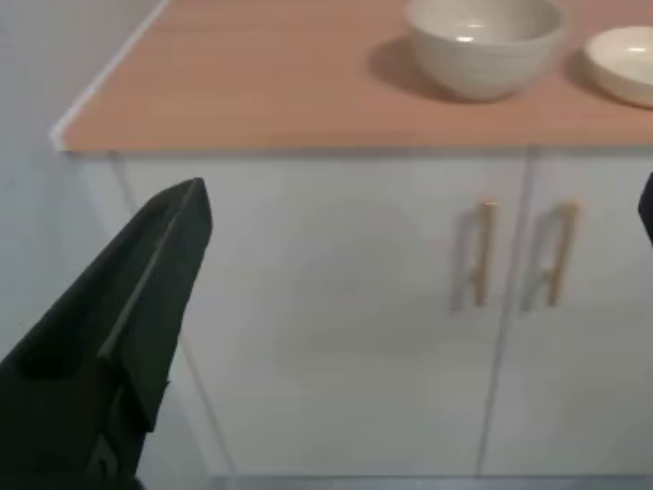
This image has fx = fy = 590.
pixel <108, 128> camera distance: 48.8 centimeters
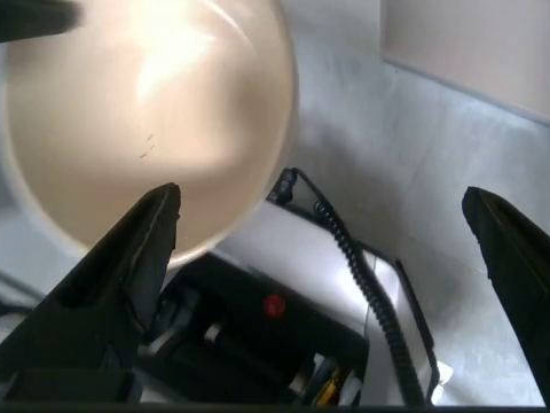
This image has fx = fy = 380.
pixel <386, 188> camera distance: 66.2 centimeters
